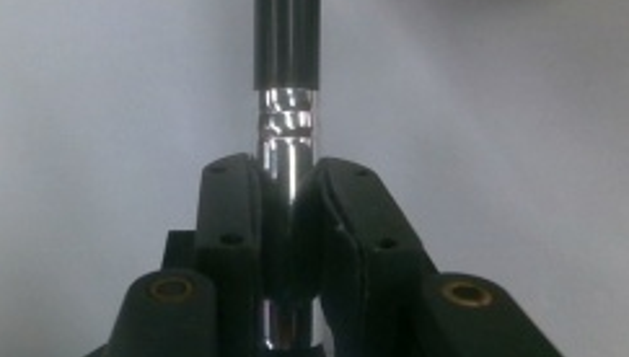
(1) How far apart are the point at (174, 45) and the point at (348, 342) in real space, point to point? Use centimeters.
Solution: 10.4
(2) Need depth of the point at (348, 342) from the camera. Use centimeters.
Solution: 8.0
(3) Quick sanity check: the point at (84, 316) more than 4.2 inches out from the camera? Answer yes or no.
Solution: yes
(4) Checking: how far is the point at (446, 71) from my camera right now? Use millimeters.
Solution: 153
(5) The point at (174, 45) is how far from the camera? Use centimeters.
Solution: 15.3
